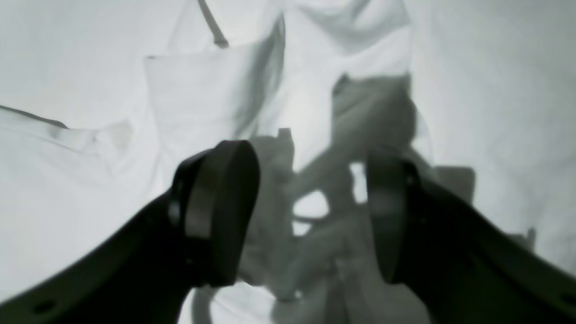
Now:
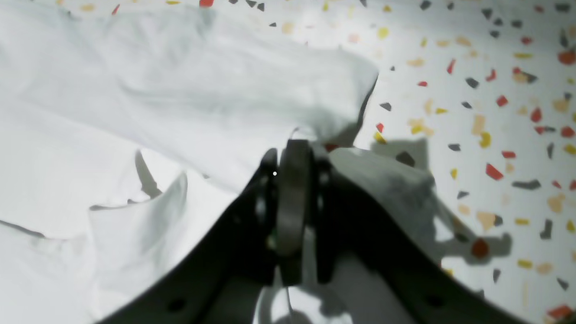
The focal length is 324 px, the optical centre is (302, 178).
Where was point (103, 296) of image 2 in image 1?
hidden
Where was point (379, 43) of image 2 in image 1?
out of view
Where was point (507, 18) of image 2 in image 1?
out of view
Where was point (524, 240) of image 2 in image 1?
out of view
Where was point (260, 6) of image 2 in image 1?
out of view
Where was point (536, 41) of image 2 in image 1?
out of view
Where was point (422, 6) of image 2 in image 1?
out of view
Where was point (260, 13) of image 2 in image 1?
out of view
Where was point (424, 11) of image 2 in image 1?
out of view
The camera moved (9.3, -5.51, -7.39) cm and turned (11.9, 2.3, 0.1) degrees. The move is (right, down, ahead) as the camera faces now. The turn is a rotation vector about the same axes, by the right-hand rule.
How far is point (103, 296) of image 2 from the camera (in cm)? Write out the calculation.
In image 1: hidden, so can't triangulate
Depth ≈ 24.8 cm
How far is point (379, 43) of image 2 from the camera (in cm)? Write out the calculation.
In image 1: out of view, so can't triangulate
Depth ≈ 27.8 cm
